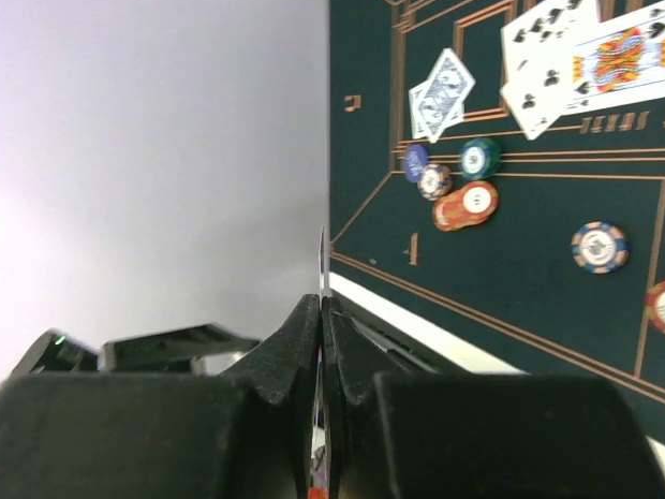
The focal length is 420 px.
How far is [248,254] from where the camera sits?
79.8 cm

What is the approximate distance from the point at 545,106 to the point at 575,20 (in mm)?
67

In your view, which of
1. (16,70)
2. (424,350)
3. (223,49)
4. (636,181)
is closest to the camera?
(636,181)

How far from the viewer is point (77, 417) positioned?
0.031 m

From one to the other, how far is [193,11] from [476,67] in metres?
0.505

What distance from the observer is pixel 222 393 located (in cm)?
3.7

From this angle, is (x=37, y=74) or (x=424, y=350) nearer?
(x=424, y=350)

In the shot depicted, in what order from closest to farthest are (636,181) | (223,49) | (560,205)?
(636,181) < (560,205) < (223,49)

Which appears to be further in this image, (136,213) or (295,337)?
(136,213)

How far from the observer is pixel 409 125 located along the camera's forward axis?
0.549 m

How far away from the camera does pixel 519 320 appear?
16.30 inches

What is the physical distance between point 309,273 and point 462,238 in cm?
43.0

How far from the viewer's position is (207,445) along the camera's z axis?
0.033 m

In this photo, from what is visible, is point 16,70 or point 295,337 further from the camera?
point 16,70

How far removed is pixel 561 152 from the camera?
359mm

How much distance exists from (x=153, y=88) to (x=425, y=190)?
1.593 ft

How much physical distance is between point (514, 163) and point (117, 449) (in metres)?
0.430

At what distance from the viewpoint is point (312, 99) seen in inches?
31.59

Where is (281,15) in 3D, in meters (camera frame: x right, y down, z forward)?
(-0.092, -0.421, 0.754)

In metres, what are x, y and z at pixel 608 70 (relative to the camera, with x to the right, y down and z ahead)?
(0.209, -0.136, 0.318)

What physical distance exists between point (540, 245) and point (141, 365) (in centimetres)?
36.4

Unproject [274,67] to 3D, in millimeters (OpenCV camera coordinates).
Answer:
(-106, -331, 763)

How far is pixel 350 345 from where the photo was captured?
9.5 centimetres
